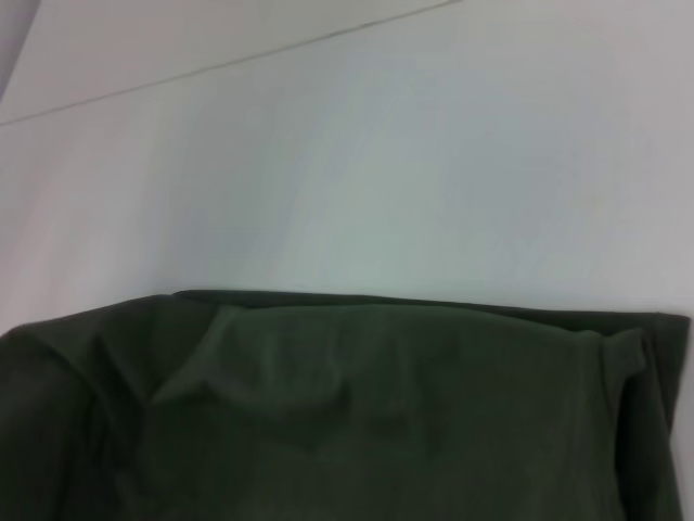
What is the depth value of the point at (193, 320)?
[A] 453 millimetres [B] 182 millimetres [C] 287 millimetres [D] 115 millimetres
A
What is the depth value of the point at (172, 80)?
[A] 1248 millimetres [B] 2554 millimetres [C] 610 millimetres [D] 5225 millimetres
C
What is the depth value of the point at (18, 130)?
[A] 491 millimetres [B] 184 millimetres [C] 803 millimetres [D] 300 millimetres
C
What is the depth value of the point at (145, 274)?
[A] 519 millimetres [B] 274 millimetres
A
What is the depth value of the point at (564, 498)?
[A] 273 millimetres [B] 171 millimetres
A
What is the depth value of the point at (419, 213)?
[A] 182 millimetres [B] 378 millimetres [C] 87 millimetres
B
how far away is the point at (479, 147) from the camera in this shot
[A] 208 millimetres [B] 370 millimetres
B
